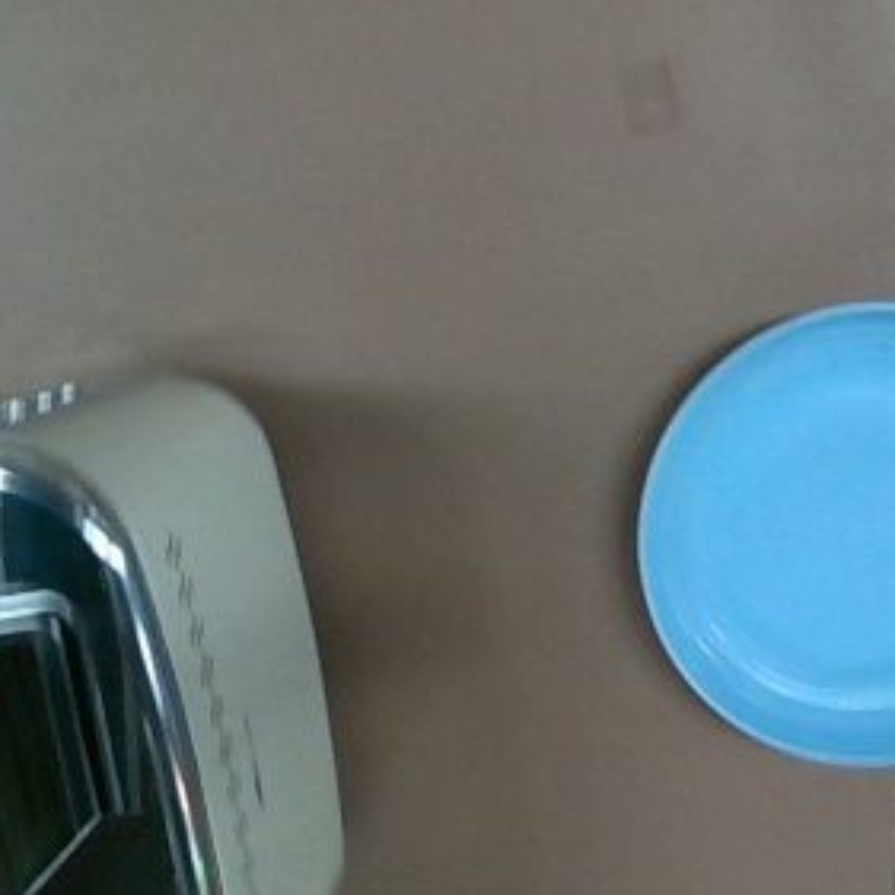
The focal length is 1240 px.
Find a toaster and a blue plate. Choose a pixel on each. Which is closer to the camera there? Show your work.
Toaster: pixel (46, 578), depth ≈ 34.4 cm
Blue plate: pixel (874, 527), depth ≈ 53.4 cm
Comparison: 34.4 < 53.4
Answer: toaster
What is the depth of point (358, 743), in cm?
54.1
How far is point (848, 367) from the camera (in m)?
0.521
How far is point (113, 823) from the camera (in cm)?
14.3
